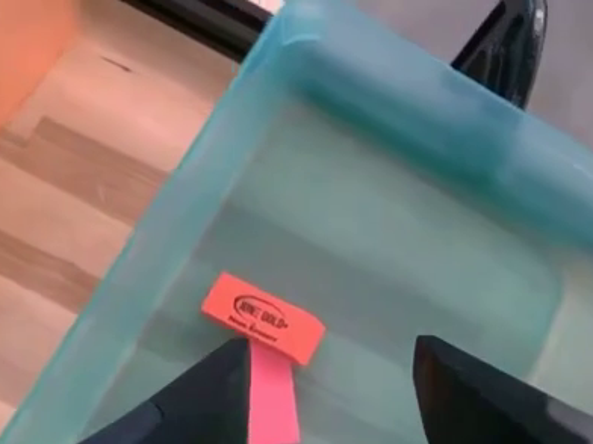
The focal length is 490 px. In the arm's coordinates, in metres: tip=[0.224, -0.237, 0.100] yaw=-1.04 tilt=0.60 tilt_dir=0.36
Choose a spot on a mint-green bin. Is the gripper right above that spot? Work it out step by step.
Mint-green bin: pixel (371, 189)
Where the gripper would land: (288, 370)
Gap right in the picture ≈ 0.040 m
Gap up in the picture ≈ 0.086 m
Picture right, in the arm's axes = (cos(yaw), sin(yaw)) = (cos(-1.04), sin(-1.04)) = (0.506, -0.862)
Picture up, in the arm's axes = (-sin(yaw), cos(yaw)) = (0.862, 0.506)
Move = gap right · picture right + gap up · picture up = 0.040 · (0.506, -0.862) + 0.086 · (0.862, 0.506) = (0.094, 0.009) m
Target = tip + move = (0.224, -0.237) + (0.094, 0.009) = (0.318, -0.228) m
Distance to move = √(0.094² + 0.009²) = 0.094 m
Lined up (within 0.02 m)? 0.094 ≥ 0.02, so no
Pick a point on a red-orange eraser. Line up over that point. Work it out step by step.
Red-orange eraser: pixel (274, 323)
Where the gripper would land: (288, 370)
Gap right in the picture ≈ -0.006 m
Gap up in the picture ≈ 0.019 m
Picture right, in the arm's axes = (cos(yaw), sin(yaw)) = (cos(-1.04), sin(-1.04)) = (0.506, -0.862)
Picture up, in the arm's axes = (-sin(yaw), cos(yaw)) = (0.862, 0.506)
Move = gap right · picture right + gap up · picture up = -0.006 · (0.506, -0.862) + 0.019 · (0.862, 0.506) = (0.013, 0.015) m
Target = tip + move = (0.224, -0.237) + (0.013, 0.015) = (0.237, -0.222) m
Distance to move = √(0.013² + 0.015²) = 0.01985 m
Already lined up (within 0.02 m)? 0.01985 < 0.02, so yes
